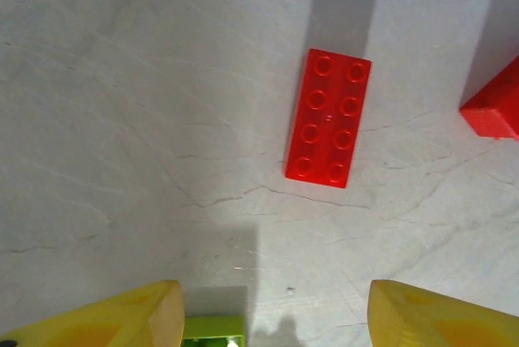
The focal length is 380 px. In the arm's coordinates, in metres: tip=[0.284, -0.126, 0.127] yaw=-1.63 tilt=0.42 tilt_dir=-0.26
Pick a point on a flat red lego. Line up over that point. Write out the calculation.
Flat red lego: at (329, 117)
Where the gripper would land: (255, 215)
Gap right in the picture ≈ 0.034 m
Gap up in the picture ≈ 0.051 m
Picture right, in the arm's axes = (cos(yaw), sin(yaw)) = (cos(-1.63), sin(-1.63)) = (-0.059, -0.998)
Picture up, in the arm's axes = (-sin(yaw), cos(yaw)) = (0.998, -0.059)
Move = gap right × picture right + gap up × picture up = 0.034 × (-0.059, -0.998) + 0.051 × (0.998, -0.059) = (0.049, -0.037) m
Target = tip + move = (0.284, -0.126) + (0.049, -0.037) = (0.333, -0.163) m
Distance to move = √(0.049² + (-0.037)²) = 0.061 m
Lined up before the move (within 0.02 m)? 0.061 ≥ 0.02, so no
